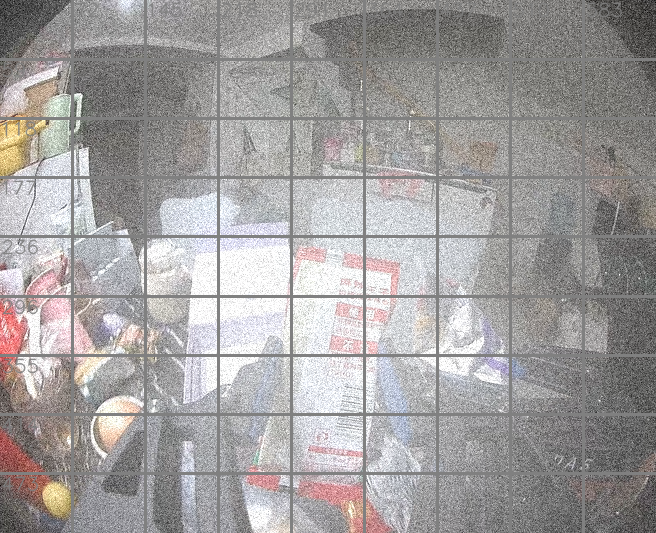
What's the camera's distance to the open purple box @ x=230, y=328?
15.3 in.
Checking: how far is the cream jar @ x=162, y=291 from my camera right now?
15.7 in.
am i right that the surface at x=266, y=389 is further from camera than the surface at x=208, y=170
Nope.
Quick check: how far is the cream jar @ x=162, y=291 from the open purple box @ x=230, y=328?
6.3 in.
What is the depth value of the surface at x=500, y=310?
71.0 in.
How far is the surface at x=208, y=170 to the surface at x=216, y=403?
86.9 in.
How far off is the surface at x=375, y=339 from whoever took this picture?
4.6 in.
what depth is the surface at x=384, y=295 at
5.1 in.
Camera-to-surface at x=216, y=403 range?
2.7 in.
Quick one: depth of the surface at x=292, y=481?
3.5 in.
